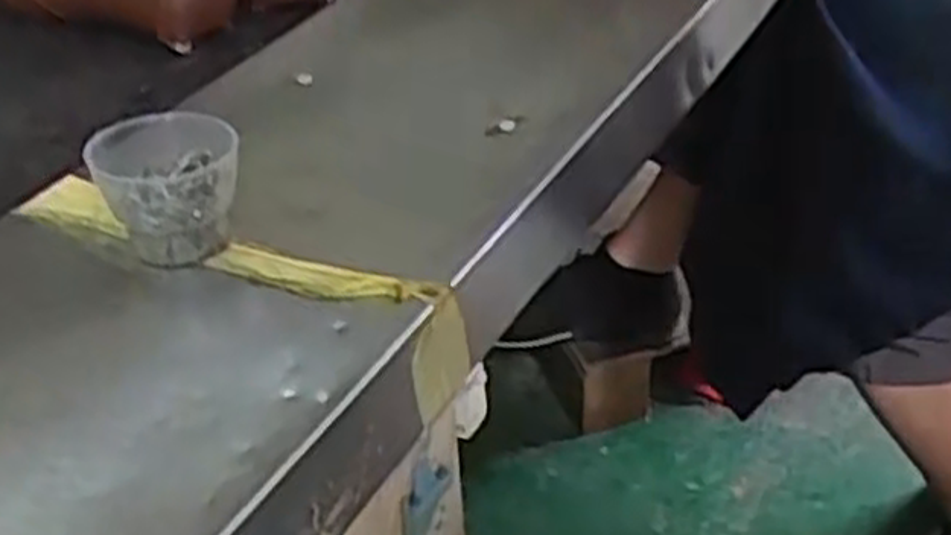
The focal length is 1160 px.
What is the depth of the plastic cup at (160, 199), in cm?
52.6
